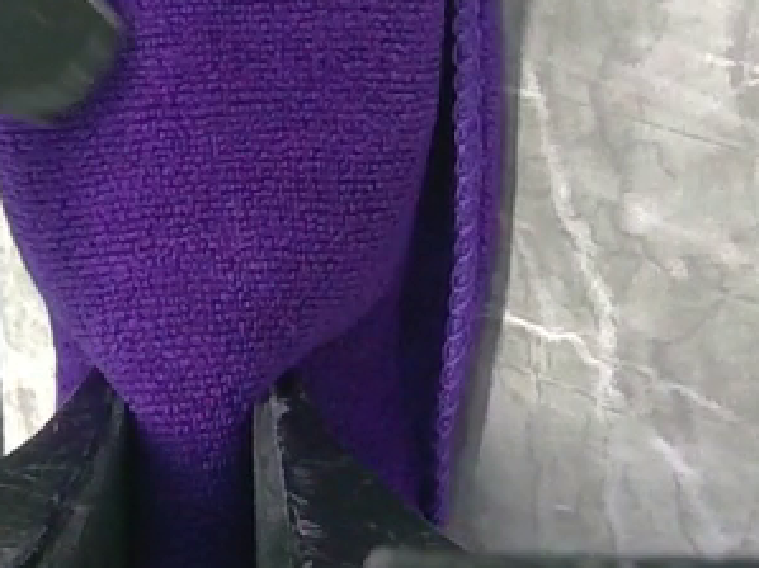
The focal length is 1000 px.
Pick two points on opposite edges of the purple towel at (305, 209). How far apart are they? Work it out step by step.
Real size ≈ 6.6 cm
Opposite edges: (8, 209), (496, 209)
Size in pixels = 496 − 8 = 488 px
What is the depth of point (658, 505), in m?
0.128
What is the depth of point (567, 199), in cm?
13.4
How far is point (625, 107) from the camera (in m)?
0.126
